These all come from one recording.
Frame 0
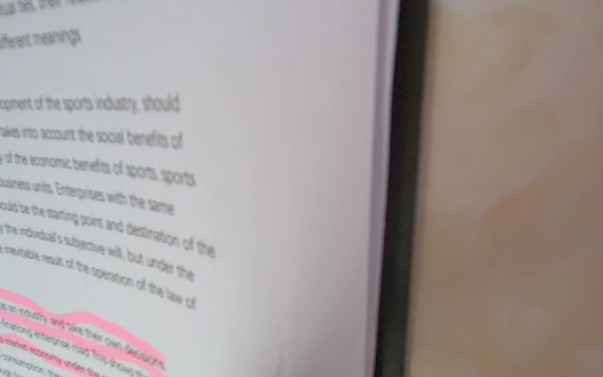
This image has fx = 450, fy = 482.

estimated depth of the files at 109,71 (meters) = 0.091
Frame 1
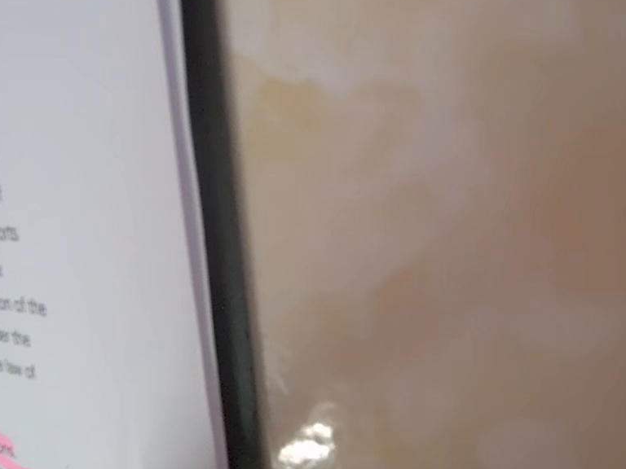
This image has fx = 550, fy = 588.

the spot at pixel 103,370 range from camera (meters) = 0.098
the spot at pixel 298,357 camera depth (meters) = 0.085
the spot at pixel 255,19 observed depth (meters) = 0.077
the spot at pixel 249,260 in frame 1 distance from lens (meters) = 0.084
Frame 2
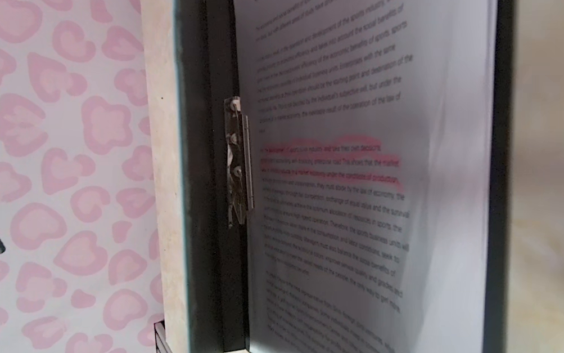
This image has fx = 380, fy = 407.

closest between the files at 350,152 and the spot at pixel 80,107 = files at 350,152
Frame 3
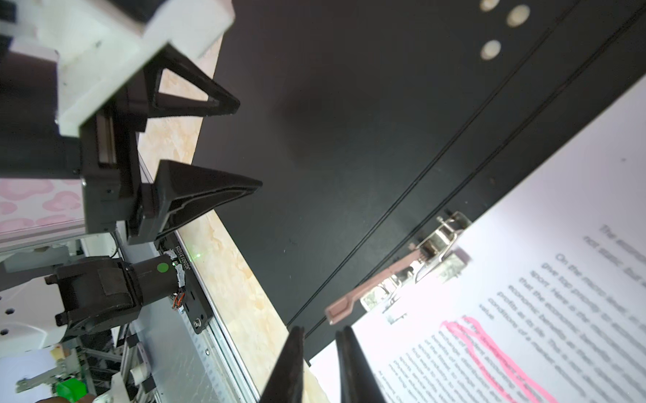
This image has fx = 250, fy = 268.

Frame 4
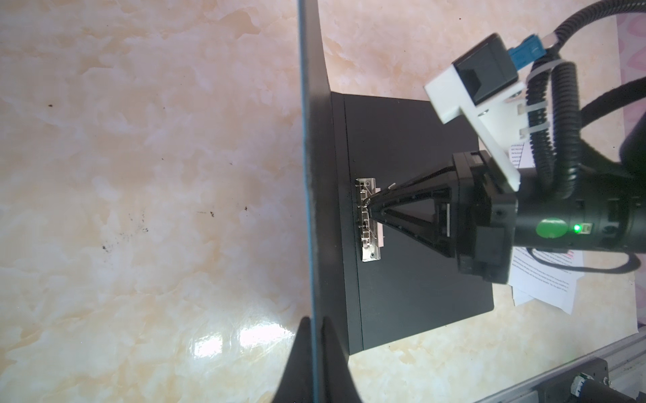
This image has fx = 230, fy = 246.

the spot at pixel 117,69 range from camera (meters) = 0.216
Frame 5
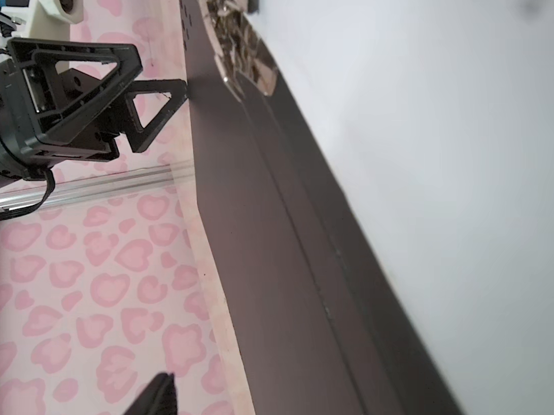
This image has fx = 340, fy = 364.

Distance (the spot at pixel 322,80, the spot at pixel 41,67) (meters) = 0.220
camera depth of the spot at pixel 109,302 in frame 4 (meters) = 0.207
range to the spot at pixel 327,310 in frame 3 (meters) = 0.135
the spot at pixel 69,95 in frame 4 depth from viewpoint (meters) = 0.204
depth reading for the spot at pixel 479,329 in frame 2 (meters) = 0.127
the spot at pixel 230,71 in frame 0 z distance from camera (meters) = 0.080
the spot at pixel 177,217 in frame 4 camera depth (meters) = 0.227
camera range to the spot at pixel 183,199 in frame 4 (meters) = 0.230
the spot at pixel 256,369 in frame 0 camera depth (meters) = 0.093
